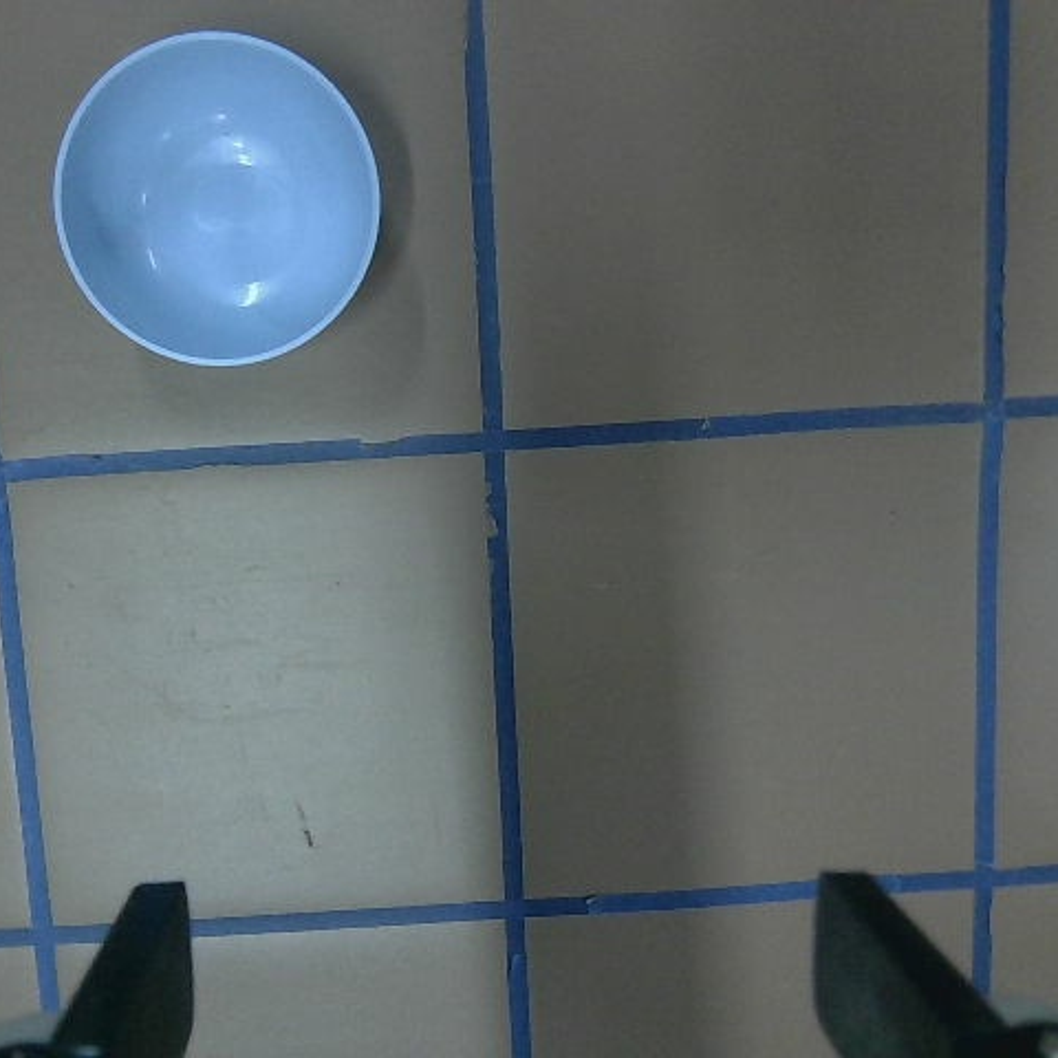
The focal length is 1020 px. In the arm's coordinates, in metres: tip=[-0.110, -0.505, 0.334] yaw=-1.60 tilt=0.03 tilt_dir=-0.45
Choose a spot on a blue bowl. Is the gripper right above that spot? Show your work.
Blue bowl: at (217, 192)
Where the gripper would land: (437, 592)
Offset right in the image ≈ -0.097 m
Offset up in the image ≈ 0.189 m
Image right, in the arm's axes = (cos(yaw), sin(yaw)) = (cos(-1.60), sin(-1.60)) = (-0.029, -1.000)
Image up, in the arm's axes = (-sin(yaw), cos(yaw)) = (1.000, -0.029)
Move = offset right · image right + offset up · image up = -0.097 · (-0.029, -1.000) + 0.189 · (1.000, -0.029) = (0.192, 0.092) m
Goal = tip + move = (-0.110, -0.505) + (0.192, 0.092) = (0.082, -0.413) m
Distance to move = √(0.192² + 0.092²) = 0.213 m
Lined up (within 0.02 m)? 0.213 ≥ 0.02, so no
